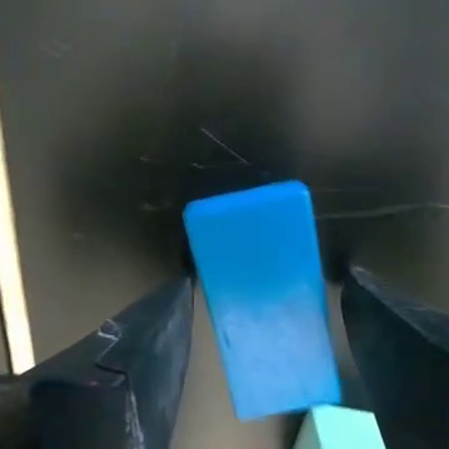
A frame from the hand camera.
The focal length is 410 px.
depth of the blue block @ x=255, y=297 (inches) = 4
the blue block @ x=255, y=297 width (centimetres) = 3
